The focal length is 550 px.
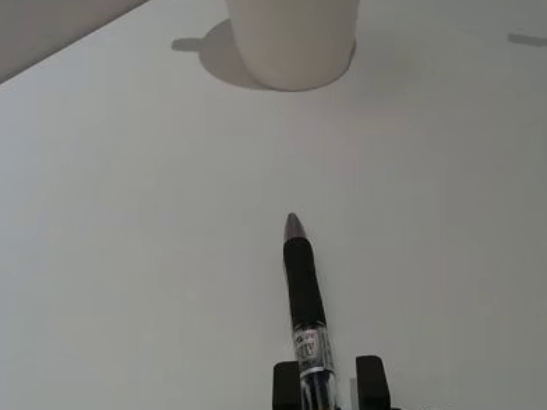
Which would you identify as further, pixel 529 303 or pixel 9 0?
pixel 9 0

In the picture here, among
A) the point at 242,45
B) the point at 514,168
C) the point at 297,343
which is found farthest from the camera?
the point at 242,45

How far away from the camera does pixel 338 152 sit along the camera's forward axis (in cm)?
27.0

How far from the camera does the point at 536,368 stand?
0.610ft

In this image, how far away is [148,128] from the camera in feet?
0.948

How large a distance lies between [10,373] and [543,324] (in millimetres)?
191

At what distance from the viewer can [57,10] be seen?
0.331 metres

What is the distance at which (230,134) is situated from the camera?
28.4 centimetres

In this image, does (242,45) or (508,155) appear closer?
(508,155)

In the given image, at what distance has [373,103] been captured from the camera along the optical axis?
0.294 meters

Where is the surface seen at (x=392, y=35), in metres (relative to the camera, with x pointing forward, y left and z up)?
(0.342, -0.076, 0.107)

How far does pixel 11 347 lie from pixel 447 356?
0.510ft

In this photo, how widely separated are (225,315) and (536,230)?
0.134 metres

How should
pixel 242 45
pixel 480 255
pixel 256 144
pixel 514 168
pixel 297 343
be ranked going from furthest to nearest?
pixel 242 45 > pixel 256 144 > pixel 514 168 > pixel 480 255 > pixel 297 343

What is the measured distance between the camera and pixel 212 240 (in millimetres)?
236

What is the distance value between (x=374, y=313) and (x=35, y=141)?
189mm

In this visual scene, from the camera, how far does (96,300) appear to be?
21.6cm

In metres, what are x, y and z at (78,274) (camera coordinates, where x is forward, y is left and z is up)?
(0.225, 0.078, -0.028)

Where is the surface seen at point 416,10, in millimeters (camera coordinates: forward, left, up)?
(361, -96, 131)

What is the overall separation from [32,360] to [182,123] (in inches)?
5.47

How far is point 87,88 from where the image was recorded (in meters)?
0.315

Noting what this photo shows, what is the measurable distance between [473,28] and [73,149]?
0.249m

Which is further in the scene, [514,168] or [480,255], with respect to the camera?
[514,168]
